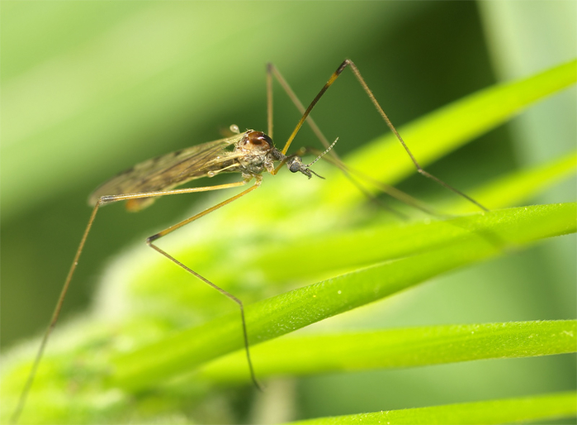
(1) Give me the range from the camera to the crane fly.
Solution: roughly 0.038 m
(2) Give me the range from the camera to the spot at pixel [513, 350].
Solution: roughly 0.025 m
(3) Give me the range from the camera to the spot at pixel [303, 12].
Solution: roughly 0.041 m
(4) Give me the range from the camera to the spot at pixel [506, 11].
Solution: roughly 0.038 m
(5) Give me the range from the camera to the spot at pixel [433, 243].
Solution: roughly 0.027 m
